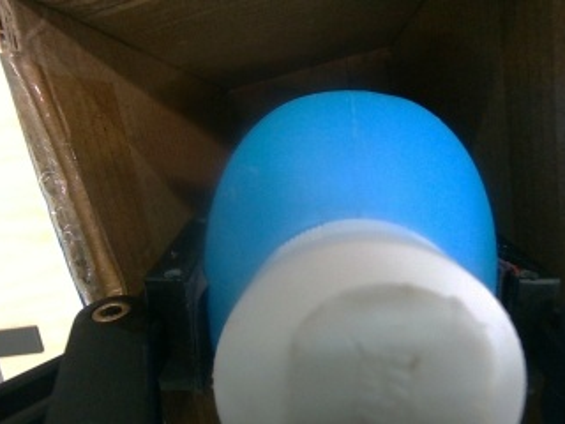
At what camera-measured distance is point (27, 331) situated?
291 mm

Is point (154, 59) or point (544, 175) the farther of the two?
point (154, 59)

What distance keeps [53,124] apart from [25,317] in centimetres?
28.2

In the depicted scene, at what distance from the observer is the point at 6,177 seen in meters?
0.270

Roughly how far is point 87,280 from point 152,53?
0.066 m

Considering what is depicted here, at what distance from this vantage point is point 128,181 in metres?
0.093

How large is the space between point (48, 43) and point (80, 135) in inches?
0.68

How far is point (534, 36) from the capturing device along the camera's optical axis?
7.3cm

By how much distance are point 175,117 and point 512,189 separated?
0.099 meters

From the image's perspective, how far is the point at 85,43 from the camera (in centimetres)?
8.4

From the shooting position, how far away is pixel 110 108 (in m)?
0.090

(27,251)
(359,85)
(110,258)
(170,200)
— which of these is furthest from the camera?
(27,251)

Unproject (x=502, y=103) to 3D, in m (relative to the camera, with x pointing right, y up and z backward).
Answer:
(0.053, 0.026, -0.091)

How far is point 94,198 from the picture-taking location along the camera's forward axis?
0.078m

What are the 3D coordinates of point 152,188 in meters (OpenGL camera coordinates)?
(-0.033, 0.006, -0.098)

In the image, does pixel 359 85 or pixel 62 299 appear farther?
pixel 62 299

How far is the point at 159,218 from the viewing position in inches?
3.64
